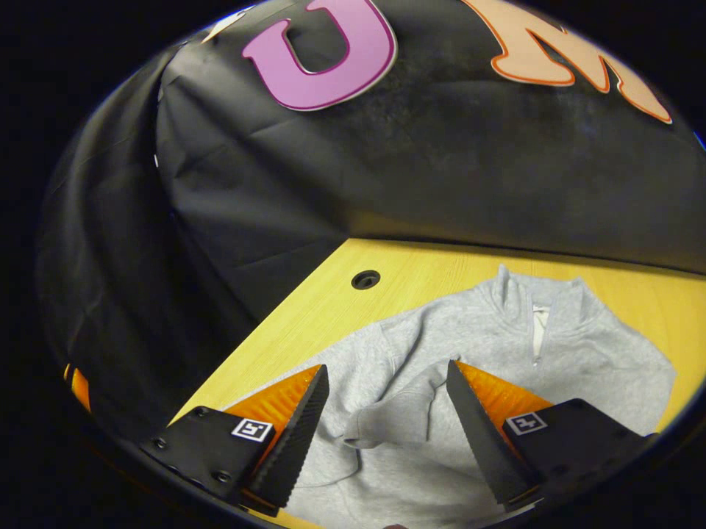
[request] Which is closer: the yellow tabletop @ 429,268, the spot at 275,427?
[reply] The spot at 275,427, it seems.
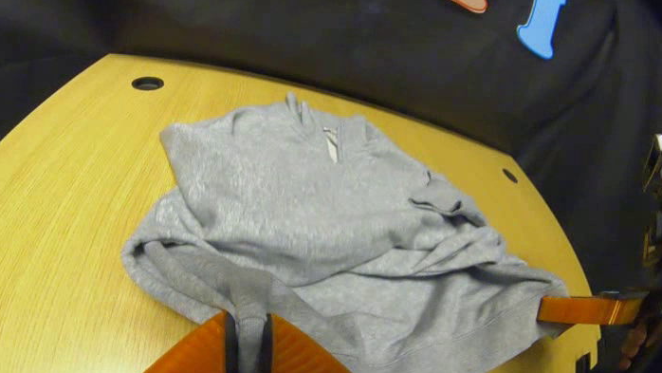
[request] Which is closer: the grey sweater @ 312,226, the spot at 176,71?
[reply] The grey sweater @ 312,226, it seems.
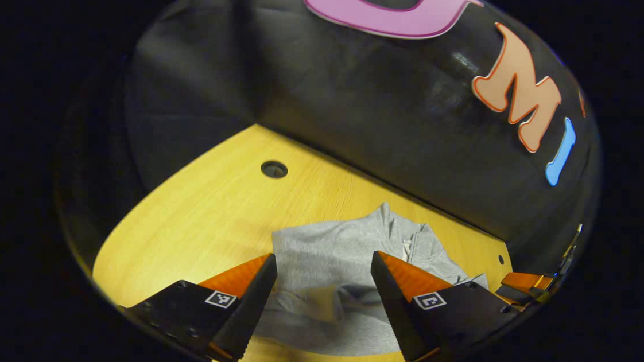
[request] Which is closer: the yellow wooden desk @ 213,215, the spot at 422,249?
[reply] The yellow wooden desk @ 213,215, it seems.
